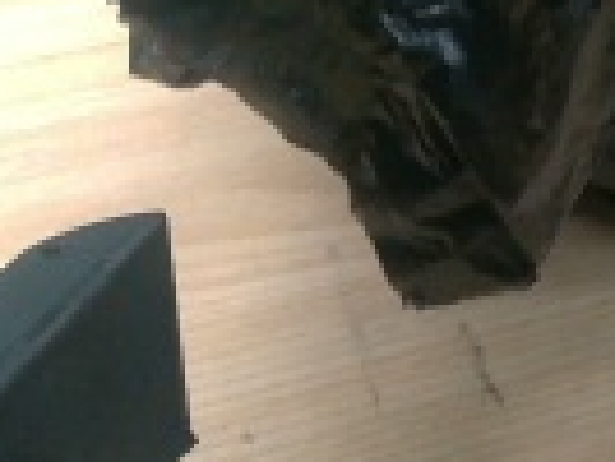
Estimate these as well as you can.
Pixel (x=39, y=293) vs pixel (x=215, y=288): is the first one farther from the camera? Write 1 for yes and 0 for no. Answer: 0
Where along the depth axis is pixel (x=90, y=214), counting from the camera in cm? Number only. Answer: 23.8
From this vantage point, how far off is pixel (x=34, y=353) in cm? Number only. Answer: 7.7
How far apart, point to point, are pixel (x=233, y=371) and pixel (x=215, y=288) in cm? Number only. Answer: 2.2
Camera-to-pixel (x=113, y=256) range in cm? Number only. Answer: 9.0
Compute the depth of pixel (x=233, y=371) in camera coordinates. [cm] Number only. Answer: 20.1
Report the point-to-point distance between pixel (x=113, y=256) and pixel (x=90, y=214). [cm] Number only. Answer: 15.1
